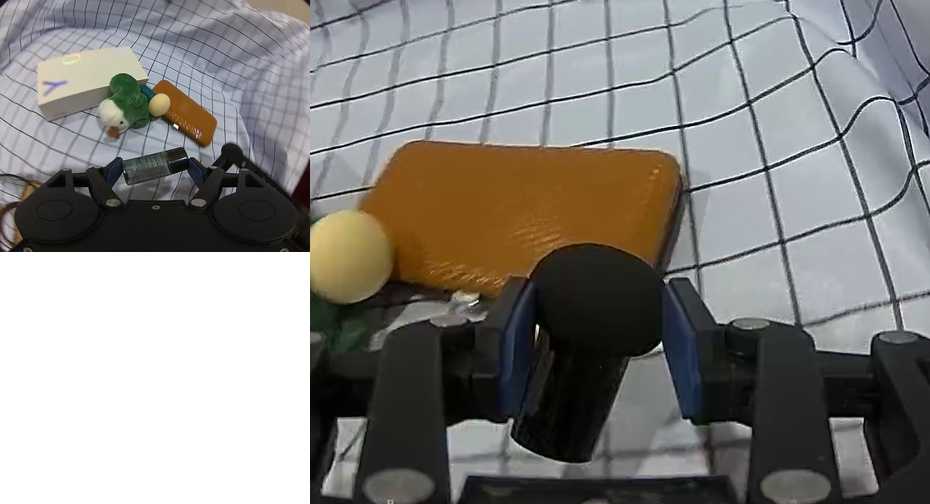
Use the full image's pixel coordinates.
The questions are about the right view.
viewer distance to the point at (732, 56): 32.1cm
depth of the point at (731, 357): 10.4cm
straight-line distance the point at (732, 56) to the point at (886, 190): 11.7cm
